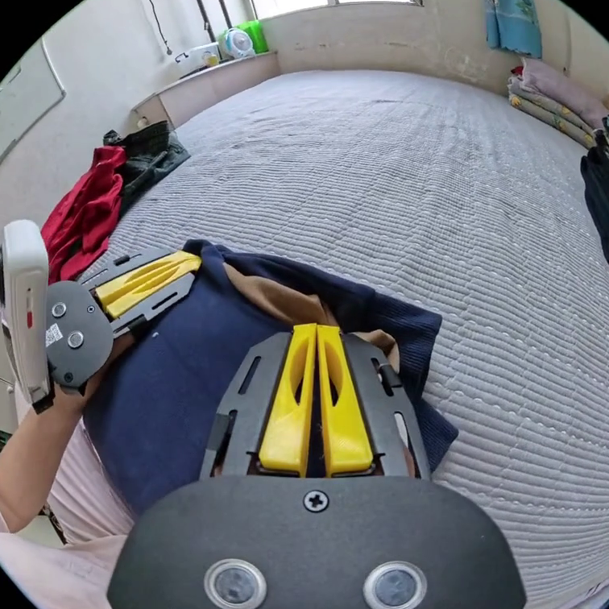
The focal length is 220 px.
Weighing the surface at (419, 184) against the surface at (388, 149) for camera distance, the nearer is the surface at (419, 184).
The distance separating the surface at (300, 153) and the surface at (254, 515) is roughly 45.8 centimeters.
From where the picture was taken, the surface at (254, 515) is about 3.6 centimeters away.
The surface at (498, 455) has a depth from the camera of 10.2 centimeters.
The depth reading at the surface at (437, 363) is 14.8 centimeters.
